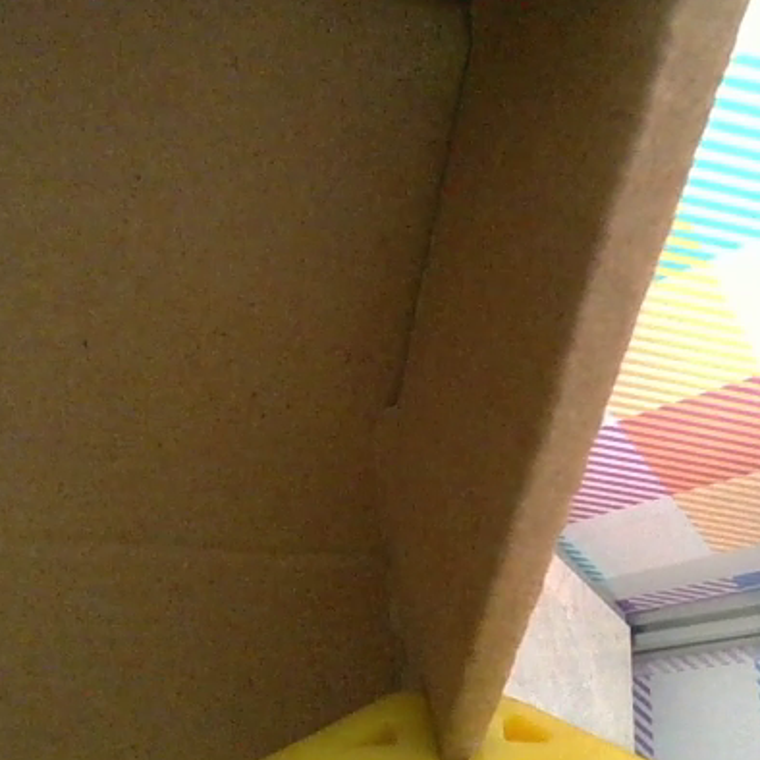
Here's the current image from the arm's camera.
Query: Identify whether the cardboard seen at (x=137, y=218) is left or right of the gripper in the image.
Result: Left
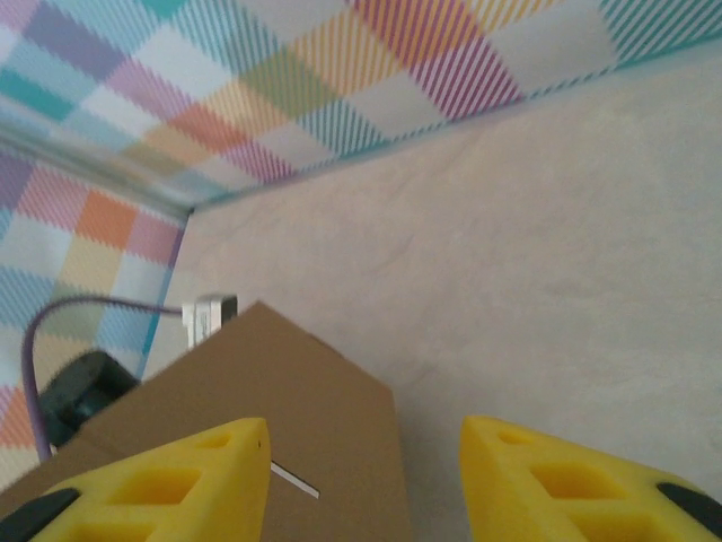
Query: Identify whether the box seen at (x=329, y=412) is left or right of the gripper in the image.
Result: Left
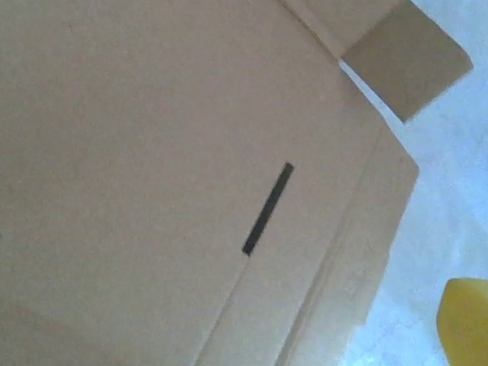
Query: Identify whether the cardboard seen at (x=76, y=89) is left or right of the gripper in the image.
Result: Left
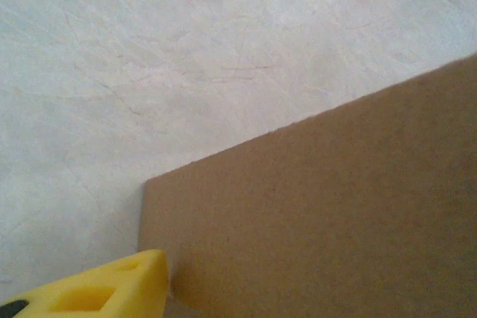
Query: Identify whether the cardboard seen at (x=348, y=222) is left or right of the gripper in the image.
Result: Right
